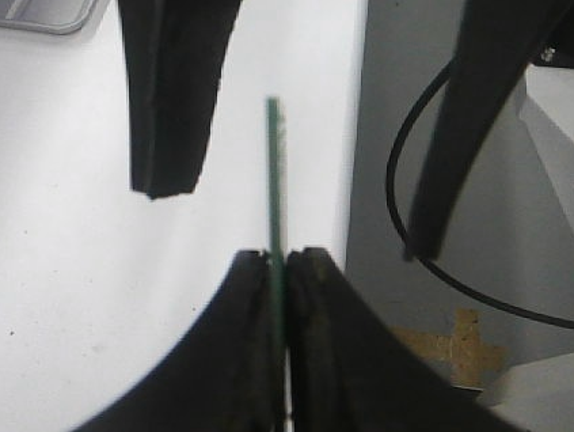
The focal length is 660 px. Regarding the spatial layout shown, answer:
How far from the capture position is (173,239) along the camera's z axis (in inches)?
14.00

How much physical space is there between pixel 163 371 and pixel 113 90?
1.155 feet

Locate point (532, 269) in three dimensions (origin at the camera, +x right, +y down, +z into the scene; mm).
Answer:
(426, 91, 1185)

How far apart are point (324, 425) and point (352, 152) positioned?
31.8 centimetres

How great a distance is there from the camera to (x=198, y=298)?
33.9 cm

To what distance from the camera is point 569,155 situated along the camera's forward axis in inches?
16.73

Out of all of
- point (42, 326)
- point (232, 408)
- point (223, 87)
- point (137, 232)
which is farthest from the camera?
point (223, 87)

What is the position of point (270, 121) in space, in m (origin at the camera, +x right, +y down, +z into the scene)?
(-0.004, -0.023, 0.160)

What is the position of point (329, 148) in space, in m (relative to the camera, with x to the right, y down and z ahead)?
(0.025, -0.039, 0.389)

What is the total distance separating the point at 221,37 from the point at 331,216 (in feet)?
0.734

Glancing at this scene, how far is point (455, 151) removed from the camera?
0.387 ft

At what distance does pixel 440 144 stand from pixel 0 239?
295 mm

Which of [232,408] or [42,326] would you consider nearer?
[232,408]

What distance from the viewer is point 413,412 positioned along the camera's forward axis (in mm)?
70

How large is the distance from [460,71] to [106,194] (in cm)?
28.6

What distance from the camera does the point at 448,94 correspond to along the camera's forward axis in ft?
0.381

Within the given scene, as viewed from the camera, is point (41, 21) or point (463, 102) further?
point (41, 21)

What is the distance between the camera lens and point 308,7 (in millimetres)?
451

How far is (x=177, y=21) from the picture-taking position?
5.07 inches

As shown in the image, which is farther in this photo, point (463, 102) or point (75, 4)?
point (75, 4)

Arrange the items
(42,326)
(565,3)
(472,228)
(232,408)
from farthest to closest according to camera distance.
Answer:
1. (472,228)
2. (42,326)
3. (565,3)
4. (232,408)

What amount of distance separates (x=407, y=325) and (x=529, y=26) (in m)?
1.048

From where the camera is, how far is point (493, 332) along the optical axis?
113.5cm
